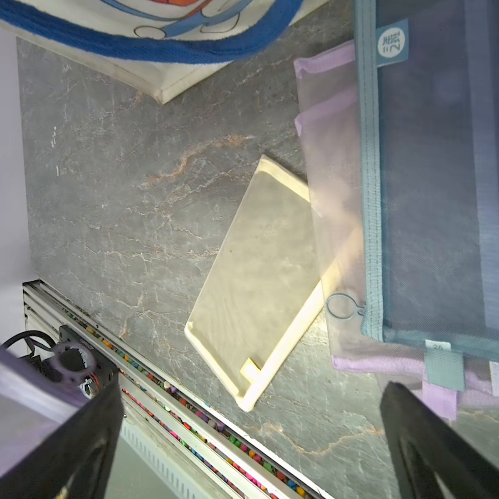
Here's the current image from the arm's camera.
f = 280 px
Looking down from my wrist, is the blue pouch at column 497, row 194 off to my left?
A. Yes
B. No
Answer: B.
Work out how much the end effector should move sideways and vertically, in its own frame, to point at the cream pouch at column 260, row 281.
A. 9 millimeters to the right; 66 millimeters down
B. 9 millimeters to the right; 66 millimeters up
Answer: A.
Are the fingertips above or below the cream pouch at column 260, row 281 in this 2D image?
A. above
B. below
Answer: B.
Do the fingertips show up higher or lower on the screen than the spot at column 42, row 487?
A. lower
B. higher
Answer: B.
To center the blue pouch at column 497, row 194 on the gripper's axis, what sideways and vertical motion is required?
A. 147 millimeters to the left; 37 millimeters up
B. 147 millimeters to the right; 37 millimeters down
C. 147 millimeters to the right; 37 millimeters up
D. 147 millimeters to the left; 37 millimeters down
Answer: C.
